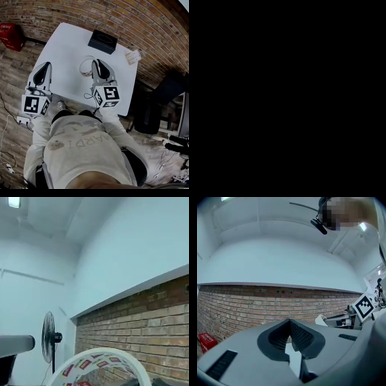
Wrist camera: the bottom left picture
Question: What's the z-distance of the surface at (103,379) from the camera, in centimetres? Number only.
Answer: 125.4

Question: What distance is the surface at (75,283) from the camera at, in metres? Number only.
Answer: 2.961

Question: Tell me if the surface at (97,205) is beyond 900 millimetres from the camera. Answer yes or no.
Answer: yes

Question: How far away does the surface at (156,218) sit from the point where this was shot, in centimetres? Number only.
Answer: 82.8

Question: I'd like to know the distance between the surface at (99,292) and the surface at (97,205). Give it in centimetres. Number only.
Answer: 178.8

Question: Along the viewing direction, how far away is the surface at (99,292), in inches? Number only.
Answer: 57.4

